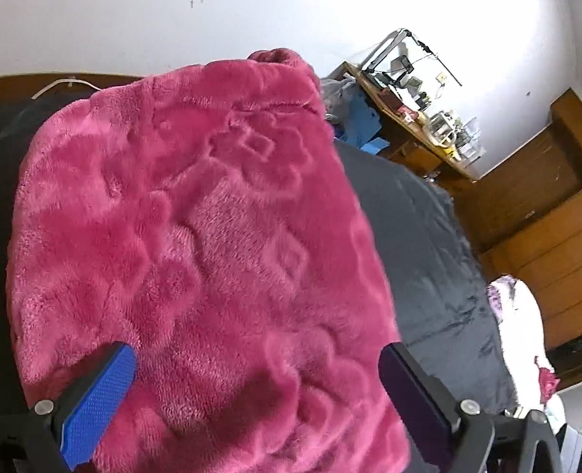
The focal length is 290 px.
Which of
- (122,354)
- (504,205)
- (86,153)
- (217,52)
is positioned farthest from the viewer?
(504,205)

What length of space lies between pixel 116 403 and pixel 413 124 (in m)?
1.880

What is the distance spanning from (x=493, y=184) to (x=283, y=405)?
436.1cm

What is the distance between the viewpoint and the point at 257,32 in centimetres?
120.4

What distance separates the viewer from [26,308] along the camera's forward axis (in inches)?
3.04

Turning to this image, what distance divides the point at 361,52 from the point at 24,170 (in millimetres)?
1834

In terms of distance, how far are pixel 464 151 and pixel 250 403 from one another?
306.5cm

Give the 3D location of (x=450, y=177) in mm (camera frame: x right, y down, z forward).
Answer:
(1394, -525, 2228)

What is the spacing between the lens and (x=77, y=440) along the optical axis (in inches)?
1.91

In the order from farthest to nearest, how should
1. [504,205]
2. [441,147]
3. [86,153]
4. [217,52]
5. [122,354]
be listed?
[504,205] > [441,147] > [217,52] > [86,153] > [122,354]

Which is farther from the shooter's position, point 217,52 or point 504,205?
point 504,205

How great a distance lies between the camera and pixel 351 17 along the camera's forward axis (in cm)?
122.9

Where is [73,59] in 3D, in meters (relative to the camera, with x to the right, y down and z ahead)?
(-0.991, -0.888, 0.899)

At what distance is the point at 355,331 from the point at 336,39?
1688mm

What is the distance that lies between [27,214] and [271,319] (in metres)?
0.129

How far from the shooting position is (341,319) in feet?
0.483

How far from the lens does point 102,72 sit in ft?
3.452

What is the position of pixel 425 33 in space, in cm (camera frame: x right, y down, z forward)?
(89.7, -129.5, 137.7)

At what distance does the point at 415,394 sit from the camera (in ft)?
0.259

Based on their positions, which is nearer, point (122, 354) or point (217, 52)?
point (122, 354)

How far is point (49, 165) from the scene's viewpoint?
10.5 cm

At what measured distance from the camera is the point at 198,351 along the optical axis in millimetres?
111

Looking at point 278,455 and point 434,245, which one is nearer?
point 278,455
